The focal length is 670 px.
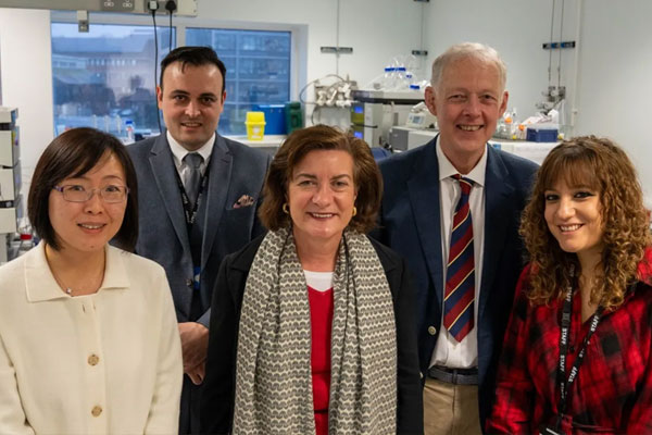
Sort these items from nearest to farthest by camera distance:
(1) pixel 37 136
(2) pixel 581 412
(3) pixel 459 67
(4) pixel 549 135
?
(2) pixel 581 412, (3) pixel 459 67, (4) pixel 549 135, (1) pixel 37 136

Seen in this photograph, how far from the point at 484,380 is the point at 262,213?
0.71 m

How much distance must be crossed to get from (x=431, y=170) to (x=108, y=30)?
192 inches

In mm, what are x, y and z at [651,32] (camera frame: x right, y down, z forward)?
(1952, -1111, 4012)

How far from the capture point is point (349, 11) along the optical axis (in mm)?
6180

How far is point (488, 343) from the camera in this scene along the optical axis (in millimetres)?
1723

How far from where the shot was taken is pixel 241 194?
190cm

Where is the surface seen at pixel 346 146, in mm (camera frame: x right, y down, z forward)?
(47, -167, 1571)

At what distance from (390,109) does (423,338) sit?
299cm

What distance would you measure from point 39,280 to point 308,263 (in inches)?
23.7

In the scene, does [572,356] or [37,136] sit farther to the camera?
[37,136]

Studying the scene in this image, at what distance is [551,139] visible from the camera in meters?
3.38

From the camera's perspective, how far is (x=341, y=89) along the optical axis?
240 inches

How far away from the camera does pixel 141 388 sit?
1.43m

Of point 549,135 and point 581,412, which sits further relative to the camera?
point 549,135

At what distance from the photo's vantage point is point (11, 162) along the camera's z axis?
3.38 meters

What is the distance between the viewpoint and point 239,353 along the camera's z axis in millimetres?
1567

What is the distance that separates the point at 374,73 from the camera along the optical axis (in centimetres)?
636

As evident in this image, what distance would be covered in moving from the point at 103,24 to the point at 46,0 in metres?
3.90

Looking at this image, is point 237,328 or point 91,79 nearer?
point 237,328

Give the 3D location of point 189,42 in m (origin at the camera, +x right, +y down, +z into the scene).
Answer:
(-1.25, -1.60, 6.13)

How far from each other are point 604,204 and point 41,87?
4718 millimetres

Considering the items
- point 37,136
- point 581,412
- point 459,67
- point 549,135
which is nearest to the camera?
point 581,412
